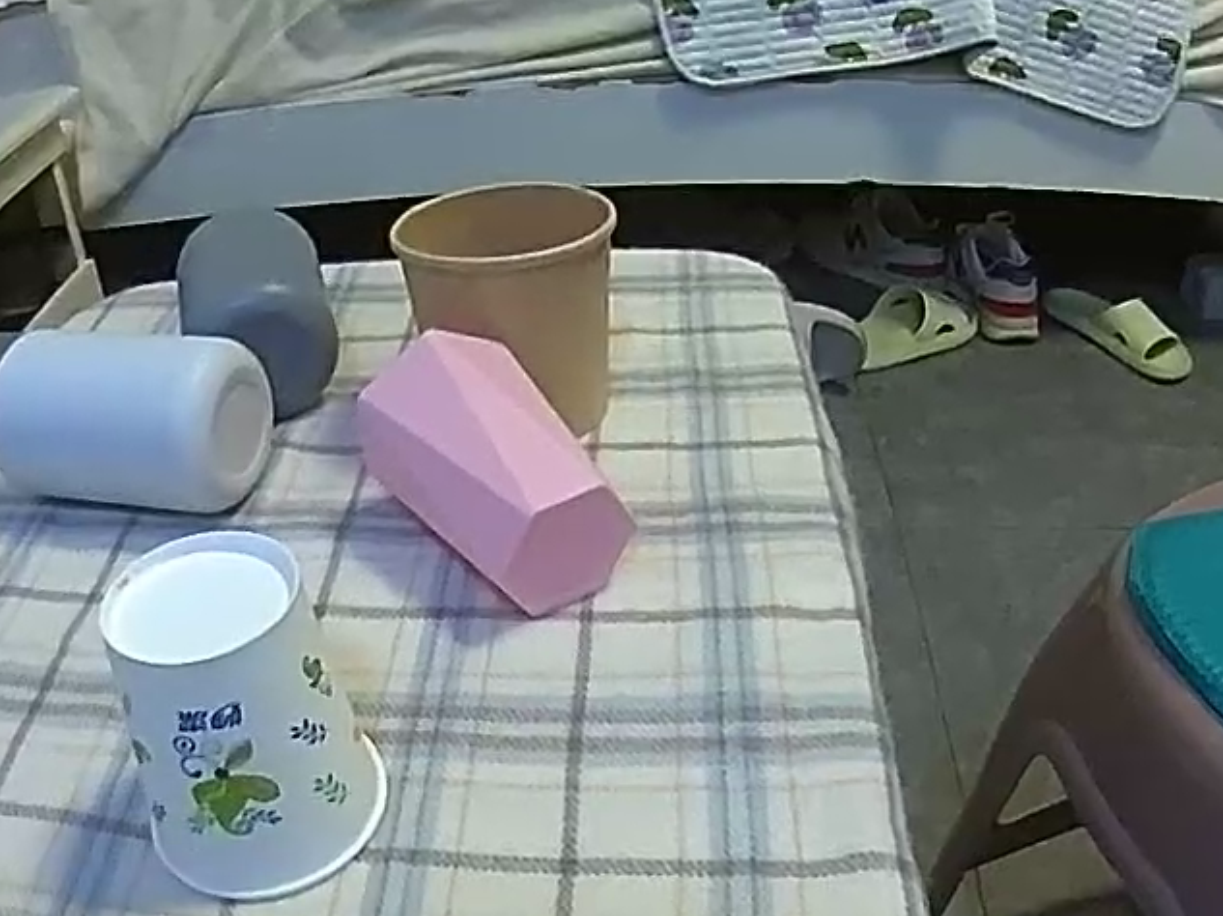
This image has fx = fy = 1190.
Quick one: tapping the white cup at (x=259, y=777) to move it farther from the tan cup at (x=495, y=261). left or right side, as seen in the image?
(1) right
(2) left
-> 1
For someone facing the camera, would it be right to tell them the tan cup at (x=495, y=261) is on their right compared to the white cup at (x=259, y=777)?
(1) no
(2) yes
-> 1
In pixel coordinates with the origin at the top-left and y increasing downward, which has the larger y value: the tan cup at (x=495, y=261) or the white cup at (x=259, y=777)?
(1) the tan cup
(2) the white cup
-> 2
